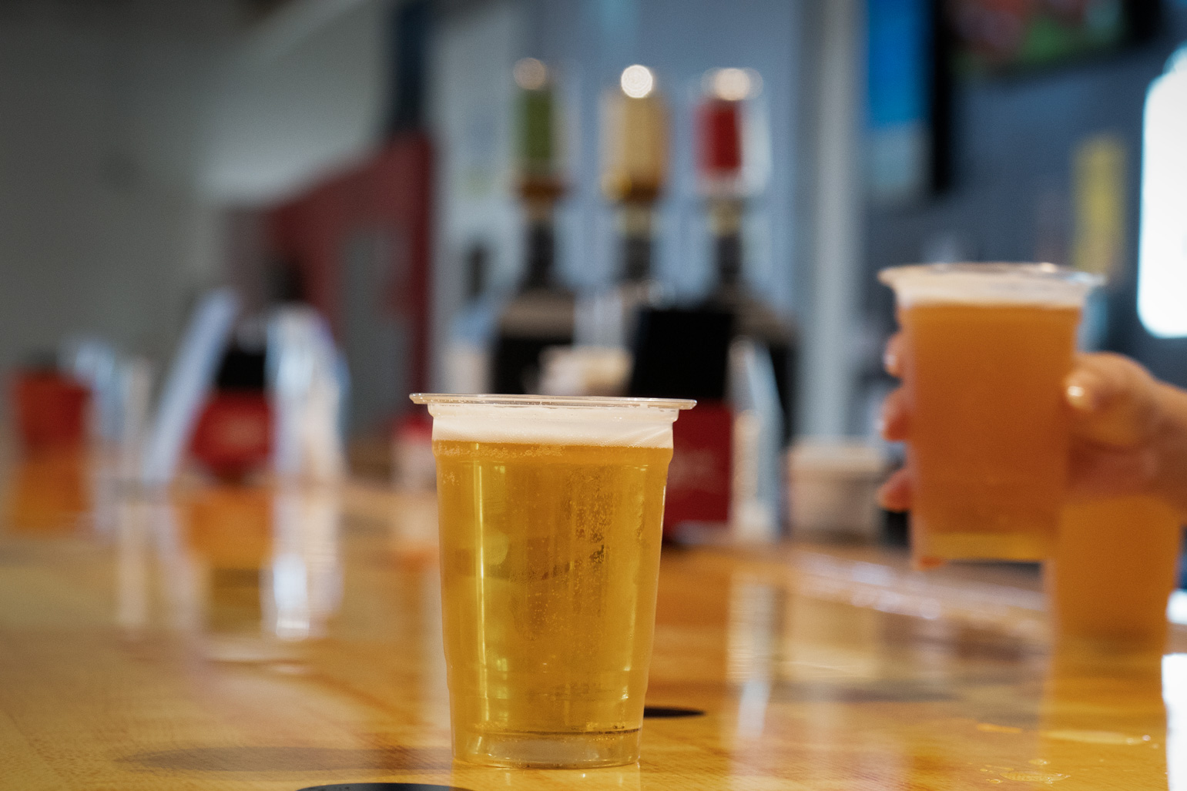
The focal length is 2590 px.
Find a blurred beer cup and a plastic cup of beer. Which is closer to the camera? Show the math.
Blurred beer cup: pixel (988, 403), depth ~ 104.3 cm
Plastic cup of beer: pixel (548, 571), depth ~ 87.3 cm
Comparison: 87.3 < 104.3
Answer: plastic cup of beer
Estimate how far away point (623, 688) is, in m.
0.883
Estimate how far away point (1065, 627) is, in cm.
112.9
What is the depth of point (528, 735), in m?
0.877
